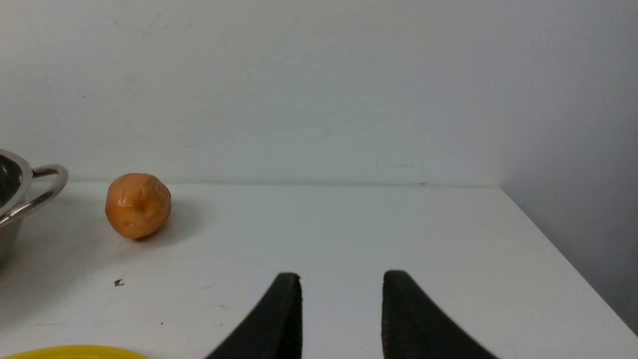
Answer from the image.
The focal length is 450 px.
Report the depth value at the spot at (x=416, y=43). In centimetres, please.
51.5
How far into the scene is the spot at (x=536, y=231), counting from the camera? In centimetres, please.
51.5
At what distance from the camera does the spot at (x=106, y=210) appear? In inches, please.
17.3
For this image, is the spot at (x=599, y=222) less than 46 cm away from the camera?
no
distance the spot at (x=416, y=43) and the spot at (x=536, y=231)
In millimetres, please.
252
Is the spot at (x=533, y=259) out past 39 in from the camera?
no
